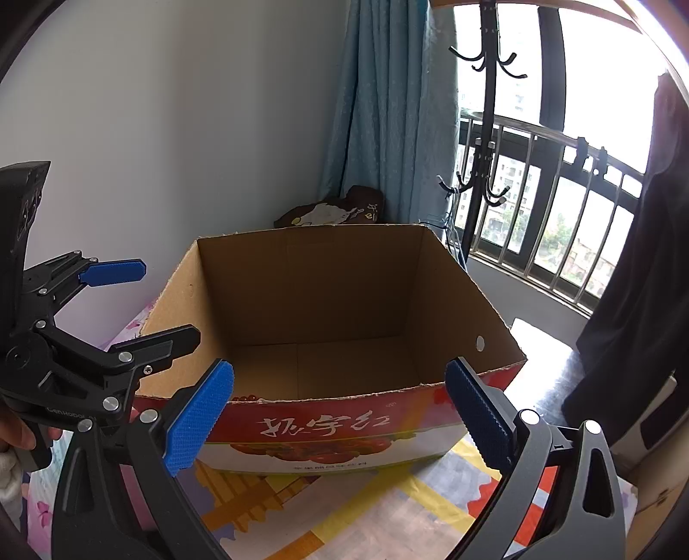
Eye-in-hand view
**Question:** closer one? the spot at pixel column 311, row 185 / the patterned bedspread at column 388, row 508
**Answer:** The patterned bedspread at column 388, row 508, it seems.

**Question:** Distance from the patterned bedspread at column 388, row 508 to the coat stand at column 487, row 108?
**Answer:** It's about 803 mm.

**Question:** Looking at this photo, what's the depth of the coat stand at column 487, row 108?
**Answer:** It's roughly 462 mm from the lens.

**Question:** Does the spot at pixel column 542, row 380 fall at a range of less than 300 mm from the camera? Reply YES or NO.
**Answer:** NO

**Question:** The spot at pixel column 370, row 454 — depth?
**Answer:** Its depth is about 223 mm.

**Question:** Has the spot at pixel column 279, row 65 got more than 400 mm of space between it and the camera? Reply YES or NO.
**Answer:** YES

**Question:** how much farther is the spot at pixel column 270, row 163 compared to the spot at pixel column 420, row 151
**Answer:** 187 mm more distance.

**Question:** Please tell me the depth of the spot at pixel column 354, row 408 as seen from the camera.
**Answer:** Approximately 150 mm.

